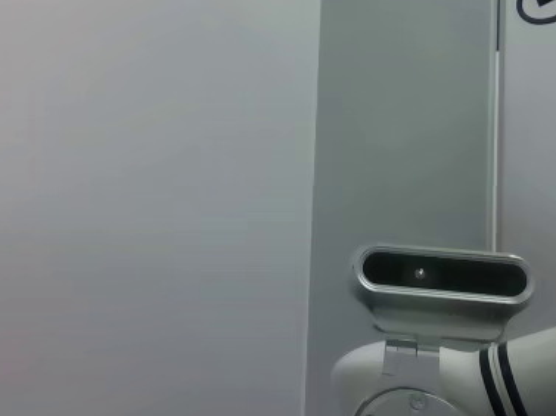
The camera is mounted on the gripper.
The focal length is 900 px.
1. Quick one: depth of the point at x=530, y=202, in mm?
about 1324 mm
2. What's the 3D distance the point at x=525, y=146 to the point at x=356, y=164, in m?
about 0.256 m
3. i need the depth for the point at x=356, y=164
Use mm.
about 1403 mm
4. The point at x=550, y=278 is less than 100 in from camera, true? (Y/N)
Y
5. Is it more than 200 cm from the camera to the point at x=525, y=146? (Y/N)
N
